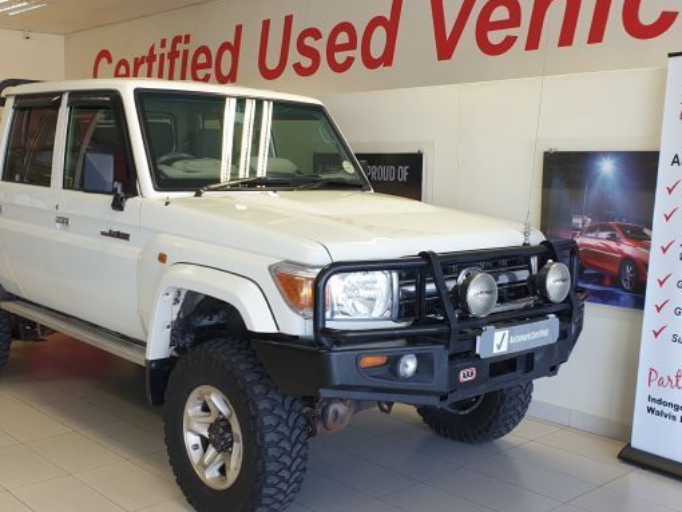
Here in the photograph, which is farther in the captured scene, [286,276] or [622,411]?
[622,411]

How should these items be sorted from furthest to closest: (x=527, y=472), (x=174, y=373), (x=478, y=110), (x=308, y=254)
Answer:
(x=478, y=110)
(x=527, y=472)
(x=174, y=373)
(x=308, y=254)

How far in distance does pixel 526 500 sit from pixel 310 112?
2333mm

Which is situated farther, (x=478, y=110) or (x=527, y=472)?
(x=478, y=110)

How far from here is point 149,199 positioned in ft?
11.7

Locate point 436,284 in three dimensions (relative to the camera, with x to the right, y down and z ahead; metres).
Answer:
(0.35, 0.10, 2.88)

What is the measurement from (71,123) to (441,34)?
3.65 metres

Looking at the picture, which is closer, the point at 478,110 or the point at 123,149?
the point at 123,149

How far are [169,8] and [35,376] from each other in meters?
5.66

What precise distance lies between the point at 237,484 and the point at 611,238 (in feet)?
8.17

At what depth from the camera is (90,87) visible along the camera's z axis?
4060 mm

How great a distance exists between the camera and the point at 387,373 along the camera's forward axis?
9.11ft

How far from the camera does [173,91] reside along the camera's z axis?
391 cm

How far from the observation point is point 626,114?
171 inches

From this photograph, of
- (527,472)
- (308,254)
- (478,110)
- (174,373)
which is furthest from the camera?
(478,110)

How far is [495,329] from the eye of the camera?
119 inches

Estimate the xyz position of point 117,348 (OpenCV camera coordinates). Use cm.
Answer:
(-107, 44, 379)

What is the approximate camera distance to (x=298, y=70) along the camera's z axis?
8070 millimetres

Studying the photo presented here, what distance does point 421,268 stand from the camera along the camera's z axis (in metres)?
2.91

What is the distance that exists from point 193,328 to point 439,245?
115 centimetres

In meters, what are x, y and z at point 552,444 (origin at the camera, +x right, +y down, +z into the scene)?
(1.17, 1.04, 4.38)

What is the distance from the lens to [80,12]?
10005 millimetres

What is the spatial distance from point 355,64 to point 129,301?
14.7 ft
